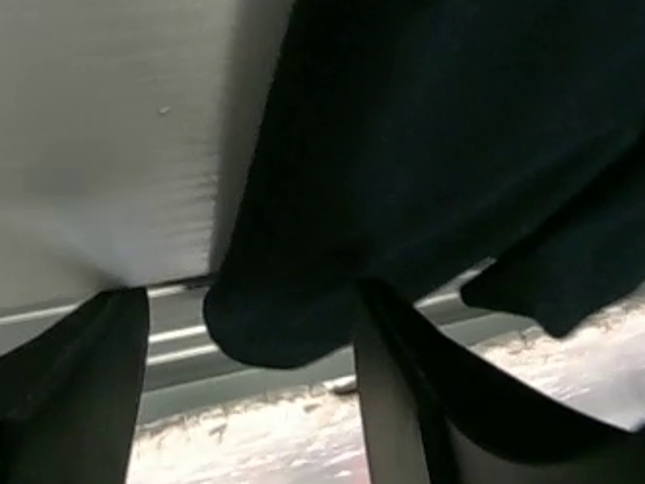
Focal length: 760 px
**Question:** distance from pixel (160,459) to pixel (115,181)? Answer in m. Leave out the unit.
**Answer:** 0.149

**Question:** distance from pixel (408,275) to pixel (432,24)? Answer in m. Leave out the unit.
**Answer:** 0.074

**Question:** distance from pixel (407,123) to pixel (527,224)? Answer in m. Leave out the unit.
**Answer:** 0.057

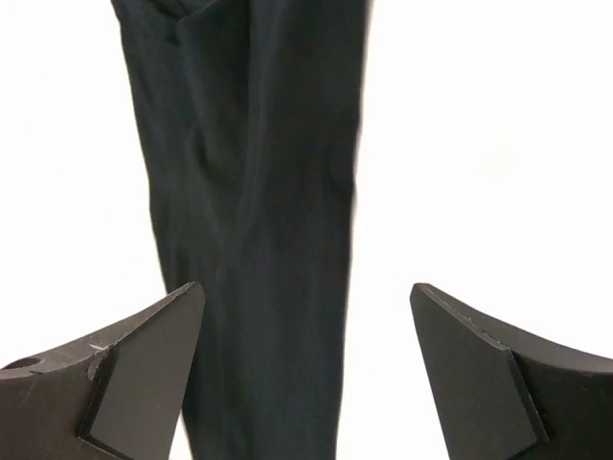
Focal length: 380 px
**Question:** distance from pixel (585,34) to pixel (109,370)? Answer in m. Leave out the unit.
**Answer:** 0.197

**Question:** distance from pixel (303,169) to pixel (354,53)? Answer in m. Leave out the unit.
**Answer:** 0.077

**Question:** distance from pixel (26,270) to pixel (520,382)? Answer in m. Leave out the unit.
**Answer:** 0.814

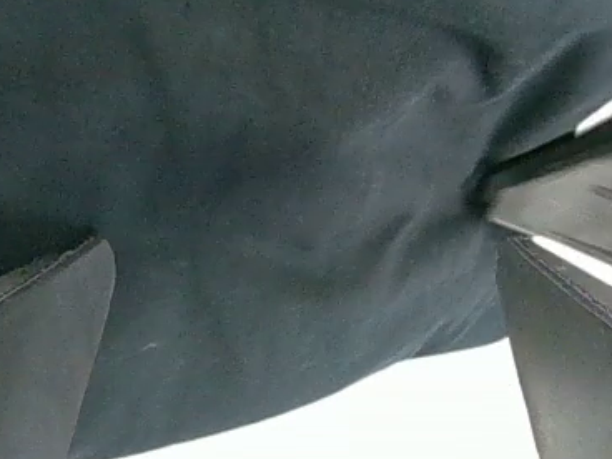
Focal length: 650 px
**Question:** distance from pixel (587,331) to pixel (88,245)? Answer in m. Leave out the unit.
**Answer:** 0.101

**Question:** distance from pixel (80,388) to pixel (14,236)? Answer in m. Leave out the unit.
**Answer:** 0.038

**Question:** distance from pixel (276,2) to pixel (188,323)? Answer in m. Leave out the unit.
**Answer:** 0.093

